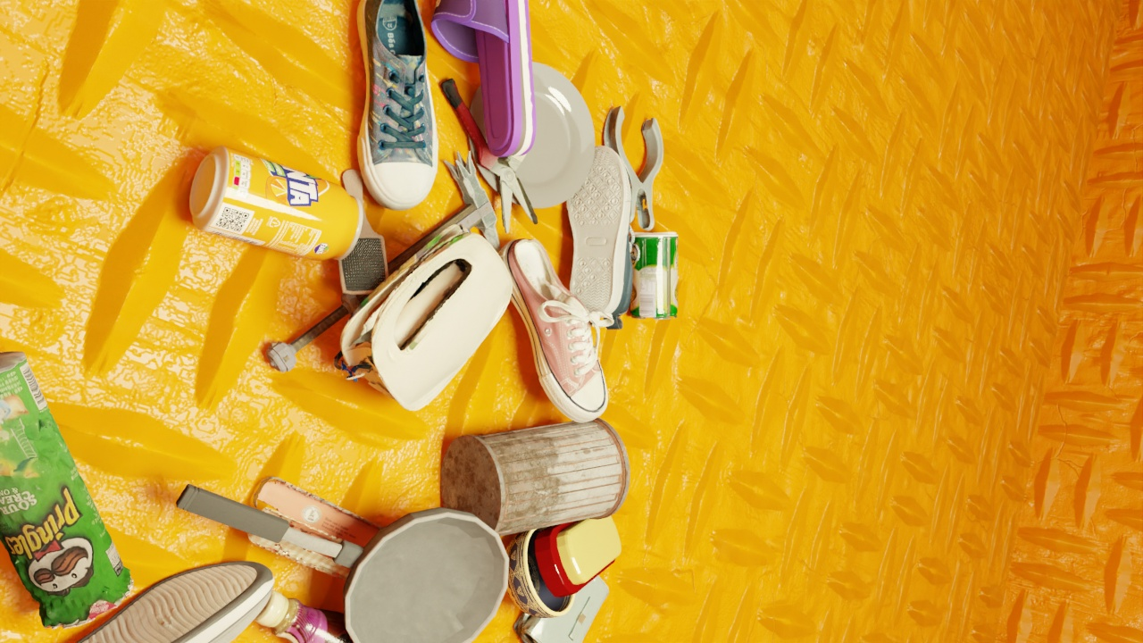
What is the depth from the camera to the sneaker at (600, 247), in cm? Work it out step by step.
Edge pixels: (610, 149), (610, 328)
Real size across the line of sight ≈ 23.4 cm
Size in the image = 328 - 149 = 179 px
Focal length ≈ 820 px
Depth = focal length · real size / size in the image = 820 · 23.4 / 179 = 107.2 cm
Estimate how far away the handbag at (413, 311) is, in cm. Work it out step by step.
Edge pixels: (480, 234), (354, 379)
Real size across the line of sight ≈ 19.5 cm
Size in the image = √((480 - 354)² + (379 - 234)²) = 192 px
Depth = focal length · real size / size in the image = 820 · 19.5 / 192 = 83.3 cm
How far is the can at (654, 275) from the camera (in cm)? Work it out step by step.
Edge pixels: (655, 232), (654, 319)
Real size across the line of sight ≈ 12.2 cm
Size in the image = √((655 - 654)² + (319 - 232)²) = 87 px
Depth = focal length · real size / size in the image = 820 · 12.2 / 87 = 115.0 cm
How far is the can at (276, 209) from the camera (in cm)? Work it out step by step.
Edge pixels: (191, 182), (359, 231)
Real size across the line of sight ≈ 16.6 cm
Size in the image = √((359 - 191)² + (231 - 182)²) = 175 px
Depth = focal length · real size / size in the image = 820 · 16.6 / 175 = 77.8 cm
